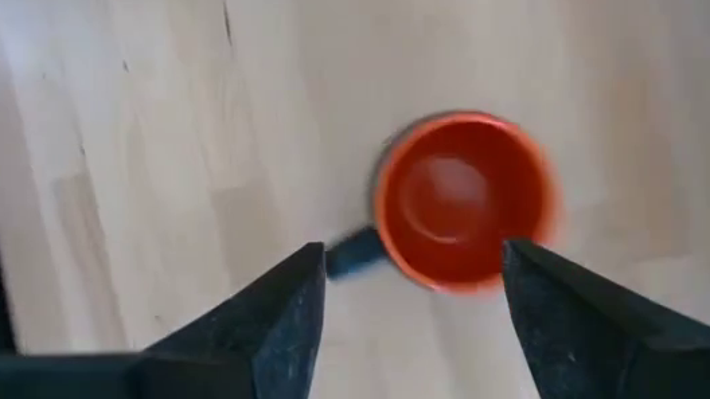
**If you stretched a string from the spot at pixel [612, 83] straight to the spot at pixel [276, 28], how long would it be (millimeters)?**
244 mm

**Depth of the spot at pixel [670, 71] from the viewer (millimeters)?**
290 mm

**Can you estimate how far the spot at pixel [335, 85] is from the spot at pixel [141, 66] (millimeters)?**
154 mm

**Tell me how far into the scene the spot at pixel [335, 85] sits, measured from the camera. I need it in millimeters.**
321 mm

**what is distance of the spot at pixel [141, 66] to the camera
I need it in millimeters.**
341 mm

